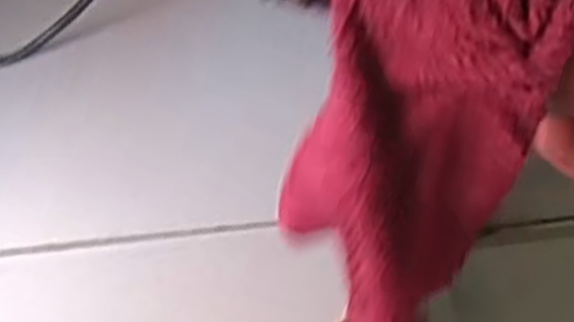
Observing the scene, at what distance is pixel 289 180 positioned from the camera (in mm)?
482

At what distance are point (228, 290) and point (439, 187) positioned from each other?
0.312 m

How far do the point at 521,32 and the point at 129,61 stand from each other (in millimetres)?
461

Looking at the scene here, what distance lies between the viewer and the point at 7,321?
0.596 m

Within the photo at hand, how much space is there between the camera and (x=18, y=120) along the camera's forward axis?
68.9cm

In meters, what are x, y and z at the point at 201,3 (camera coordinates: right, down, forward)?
(-0.062, -0.117, 0.693)

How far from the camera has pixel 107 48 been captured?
2.272ft

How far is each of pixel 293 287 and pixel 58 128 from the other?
22.1cm

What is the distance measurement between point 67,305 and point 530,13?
0.410 m

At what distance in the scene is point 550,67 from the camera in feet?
0.887

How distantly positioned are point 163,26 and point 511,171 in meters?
0.432

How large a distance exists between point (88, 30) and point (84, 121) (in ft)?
0.220

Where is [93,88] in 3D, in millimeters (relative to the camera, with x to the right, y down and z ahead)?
(-139, -53, 694)

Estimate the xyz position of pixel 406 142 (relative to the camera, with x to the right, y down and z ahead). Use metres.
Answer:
(0.040, -0.006, 0.301)

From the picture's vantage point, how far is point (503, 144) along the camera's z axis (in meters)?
0.302

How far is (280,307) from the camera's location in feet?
1.945

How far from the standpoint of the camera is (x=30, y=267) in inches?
23.73

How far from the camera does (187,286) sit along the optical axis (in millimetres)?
601
